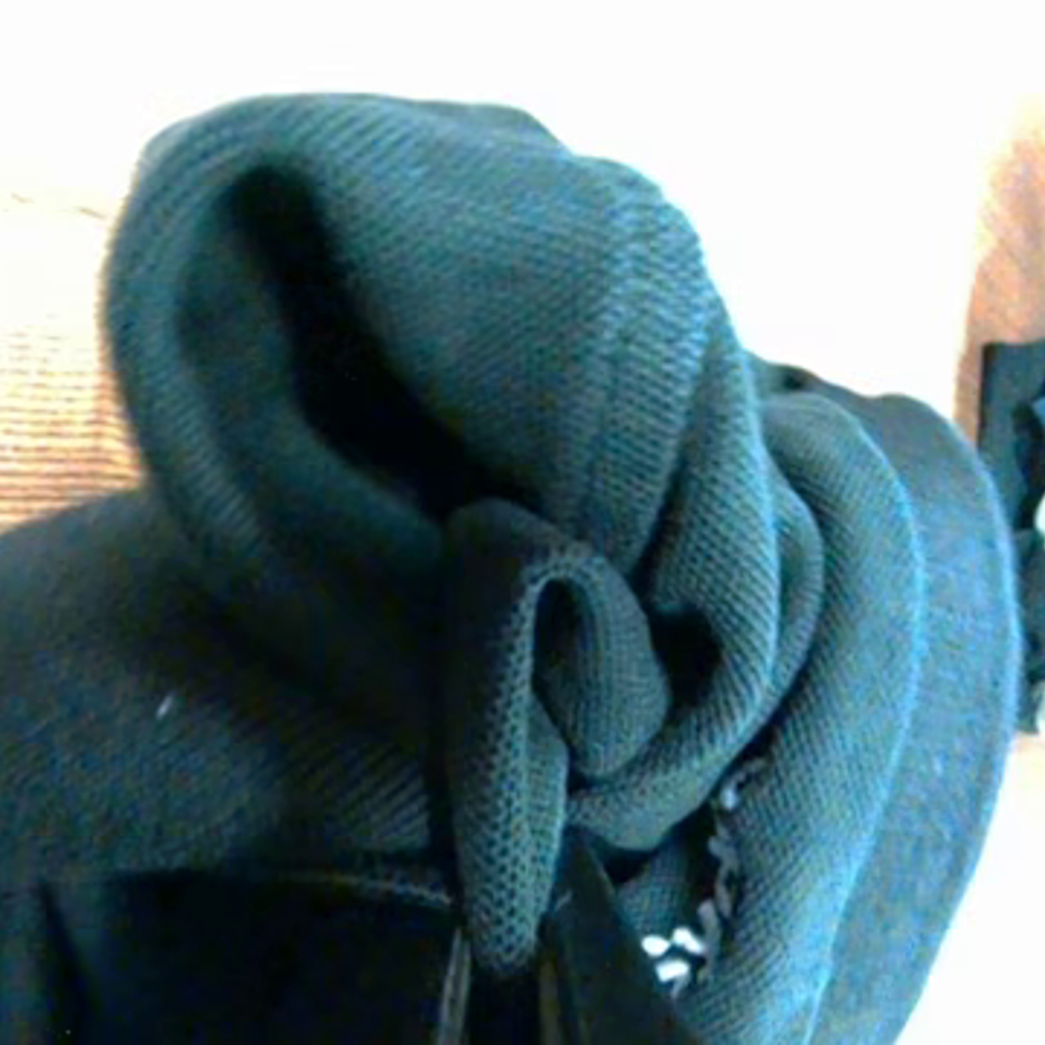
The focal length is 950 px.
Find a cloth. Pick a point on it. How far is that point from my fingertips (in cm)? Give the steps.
Where the fingertips would meet: pixel (503, 858), depth ~ 9.5 cm
Cloth: pixel (541, 567), depth ~ 9.2 cm
Ahead = object depth - fingertip depth = 9.2 - 9.5 = -0.3 cm
Right of the fingertips ~ 0.4 cm
Down from the fingertips ~ -3.0 cm
Total distance = sqrt(ahead**2 + right**2 + down**2) = sqrt((-0.3)**2 + 0.4**2 + (-3.0)**2) = 3.0 cm
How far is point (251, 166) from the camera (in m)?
0.094
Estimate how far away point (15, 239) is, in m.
0.168
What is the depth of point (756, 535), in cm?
10.2
